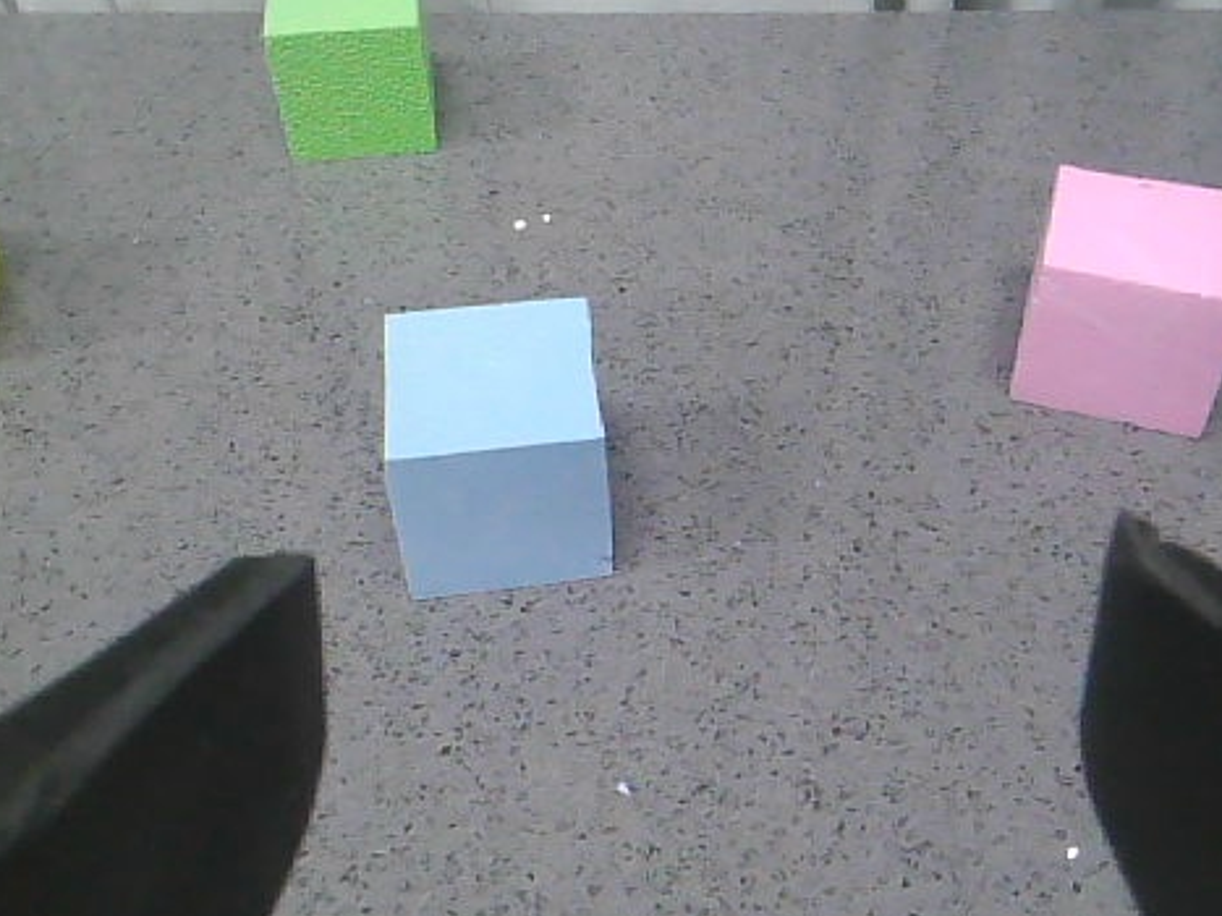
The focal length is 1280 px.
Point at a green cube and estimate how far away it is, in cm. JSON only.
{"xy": [341, 22], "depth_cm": 51.6}
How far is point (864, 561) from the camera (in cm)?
38.8
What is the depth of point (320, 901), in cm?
31.0
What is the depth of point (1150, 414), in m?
0.43
